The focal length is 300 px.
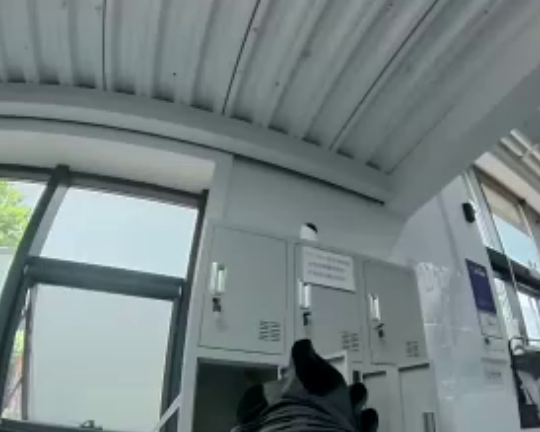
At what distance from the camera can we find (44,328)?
50.79 inches

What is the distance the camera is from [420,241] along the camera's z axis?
2.022 metres

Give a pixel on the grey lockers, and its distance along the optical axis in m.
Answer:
[267, 314], 0.864 m

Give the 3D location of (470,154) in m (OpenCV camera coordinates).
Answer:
(1.134, -0.429, 1.591)

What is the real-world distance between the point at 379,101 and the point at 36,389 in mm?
2384

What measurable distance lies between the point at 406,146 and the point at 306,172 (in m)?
0.692

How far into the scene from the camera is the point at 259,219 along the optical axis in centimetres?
165.0

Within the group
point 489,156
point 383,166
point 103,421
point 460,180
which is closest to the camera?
point 103,421

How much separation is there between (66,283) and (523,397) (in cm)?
317.0

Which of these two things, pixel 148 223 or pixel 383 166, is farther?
pixel 383 166

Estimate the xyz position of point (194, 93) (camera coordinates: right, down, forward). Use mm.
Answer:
(-438, -721, 1803)

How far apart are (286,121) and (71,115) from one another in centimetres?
123.1

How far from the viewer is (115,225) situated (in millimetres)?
1741

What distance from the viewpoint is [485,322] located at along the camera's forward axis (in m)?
1.790

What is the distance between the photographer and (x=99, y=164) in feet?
5.905

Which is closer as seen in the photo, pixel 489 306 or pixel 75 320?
pixel 75 320

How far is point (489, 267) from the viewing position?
7.227 feet

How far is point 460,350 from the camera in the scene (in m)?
1.546
